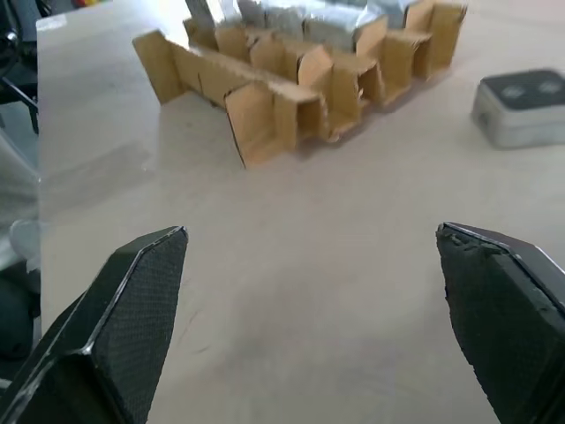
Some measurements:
i need the depth for the point at (298, 206)
Give it in mm. Roughly is fine. Answer in JSON.
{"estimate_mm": 176}
Can you estimate how far the point at (235, 210) is from the point at (463, 230) in mm? Roughly is fine. Answer in JSON.
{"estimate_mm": 118}
If I'm looking through this camera, how far away is the point at (153, 220) in mm? Roughly is fine. Answer in JSON.
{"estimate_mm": 190}
Is the gap between the camera and the point at (463, 230) smaller than 200 mm? Answer in JSON.
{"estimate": true}
How much is the distance from the point at (545, 286) to the point at (371, 397) in mm? Roughly is fine. Answer in JSON.
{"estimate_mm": 65}
Out of the point at (395, 35) and the point at (545, 286), which one is the farther away? Answer in JSON.
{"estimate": "point at (395, 35)"}
which is nearer, the point at (235, 210) or the point at (371, 397)
Answer in JSON.
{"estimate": "point at (371, 397)"}
